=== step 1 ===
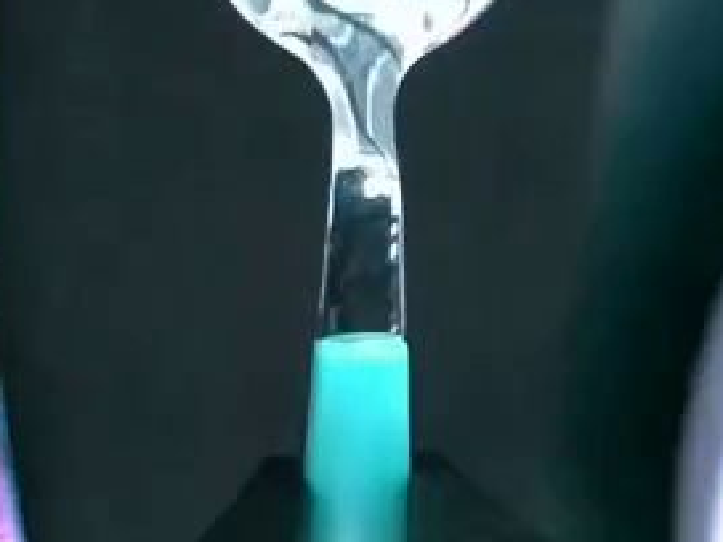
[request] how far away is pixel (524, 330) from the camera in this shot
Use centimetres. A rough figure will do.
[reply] 16cm from the camera.
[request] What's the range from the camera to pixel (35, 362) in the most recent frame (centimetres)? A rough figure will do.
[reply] Pixel (35, 362) in the most recent frame sits about 14cm away.
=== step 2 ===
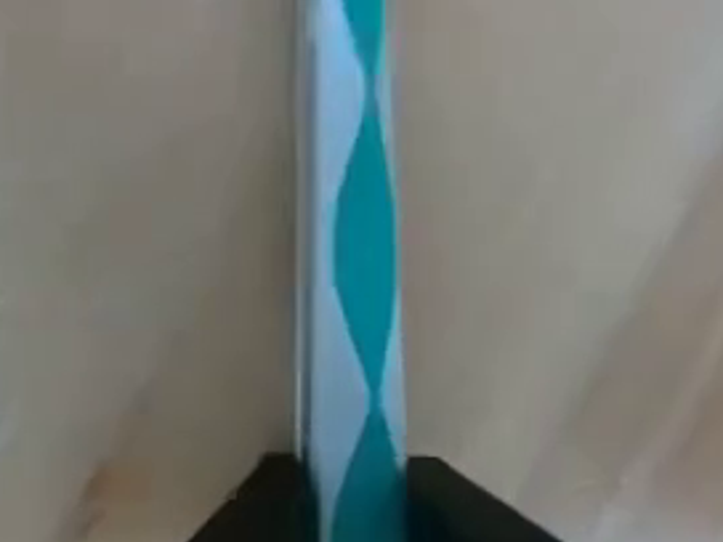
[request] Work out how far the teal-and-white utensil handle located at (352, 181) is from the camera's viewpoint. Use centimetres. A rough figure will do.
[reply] I'd say 9cm.
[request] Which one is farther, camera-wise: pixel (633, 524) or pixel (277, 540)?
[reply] Pixel (633, 524) is the farther one.
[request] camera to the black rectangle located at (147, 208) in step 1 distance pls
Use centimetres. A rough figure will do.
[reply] Approximately 14cm.
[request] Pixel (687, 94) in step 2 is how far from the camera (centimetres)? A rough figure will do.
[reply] I'd say 10cm.
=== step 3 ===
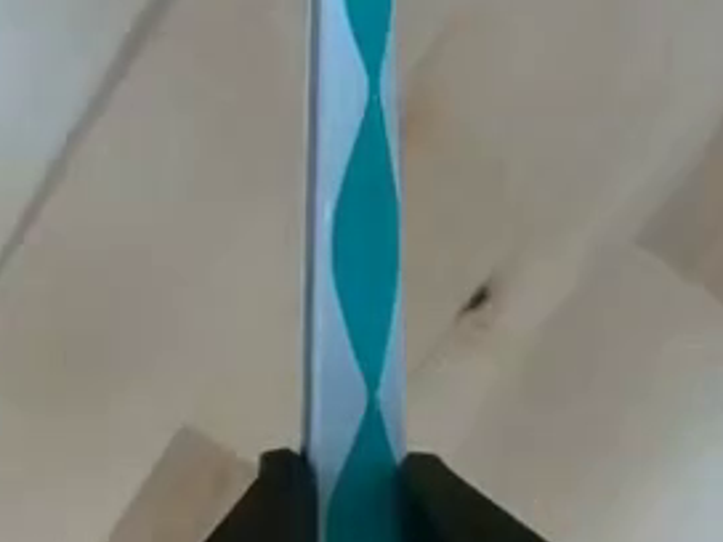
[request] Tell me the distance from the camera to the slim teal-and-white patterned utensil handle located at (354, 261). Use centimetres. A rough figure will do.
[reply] It's roughly 11cm from the lens.
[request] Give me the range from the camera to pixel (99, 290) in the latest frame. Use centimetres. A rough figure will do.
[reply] It's roughly 14cm from the lens.
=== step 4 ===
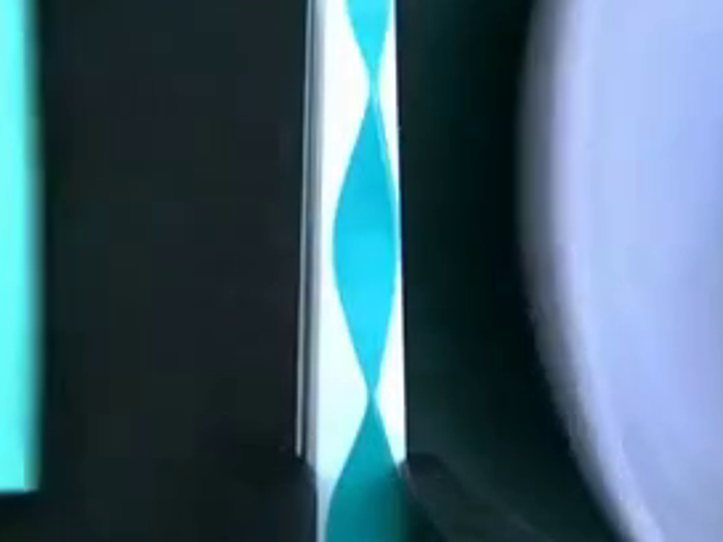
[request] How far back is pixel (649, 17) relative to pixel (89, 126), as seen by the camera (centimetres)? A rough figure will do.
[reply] My estimate is 6cm.
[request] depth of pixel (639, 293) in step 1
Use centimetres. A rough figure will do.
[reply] That's 17cm.
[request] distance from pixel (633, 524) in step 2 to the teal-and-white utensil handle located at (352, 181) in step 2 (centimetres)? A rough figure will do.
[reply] About 5cm.
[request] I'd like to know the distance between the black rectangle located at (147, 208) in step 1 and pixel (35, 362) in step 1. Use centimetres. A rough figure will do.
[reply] Around 3cm.
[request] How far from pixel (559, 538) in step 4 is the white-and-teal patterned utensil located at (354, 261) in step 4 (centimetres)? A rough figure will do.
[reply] Best guess: 11cm.
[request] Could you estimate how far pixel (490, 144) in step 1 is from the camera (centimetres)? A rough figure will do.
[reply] I'd say 15cm.
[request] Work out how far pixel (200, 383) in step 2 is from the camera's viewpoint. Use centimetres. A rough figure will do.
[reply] About 9cm from the camera.
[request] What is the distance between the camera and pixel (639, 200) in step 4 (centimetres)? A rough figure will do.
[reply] Depth: 20cm.
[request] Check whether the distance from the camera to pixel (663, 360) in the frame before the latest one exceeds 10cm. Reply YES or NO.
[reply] YES.
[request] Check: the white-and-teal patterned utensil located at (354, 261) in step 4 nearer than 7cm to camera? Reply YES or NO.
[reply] NO.
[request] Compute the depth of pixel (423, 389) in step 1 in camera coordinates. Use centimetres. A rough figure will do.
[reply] Looks like 16cm.
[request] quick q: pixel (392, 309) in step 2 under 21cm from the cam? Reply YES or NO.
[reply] YES.
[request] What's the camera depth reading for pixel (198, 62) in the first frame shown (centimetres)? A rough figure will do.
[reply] Its depth is about 14cm.
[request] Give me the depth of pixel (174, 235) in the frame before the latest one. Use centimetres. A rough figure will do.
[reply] Maybe 14cm.
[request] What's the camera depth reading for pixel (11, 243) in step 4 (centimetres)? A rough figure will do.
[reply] 13cm.
